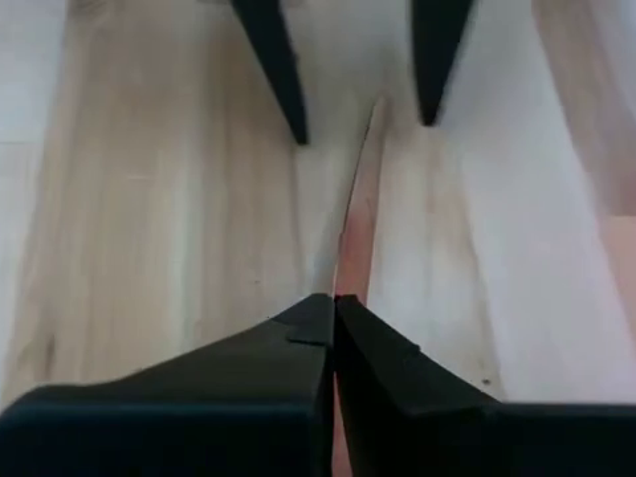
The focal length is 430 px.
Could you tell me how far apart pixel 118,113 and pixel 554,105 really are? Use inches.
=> The actual distance between pixel 118,113 and pixel 554,105 is close to 5.8 inches.
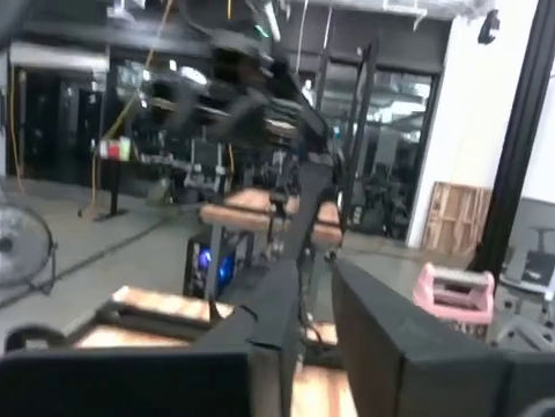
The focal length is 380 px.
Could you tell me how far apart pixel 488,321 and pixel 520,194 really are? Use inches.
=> The actual distance between pixel 488,321 and pixel 520,194 is close to 9.1 inches.
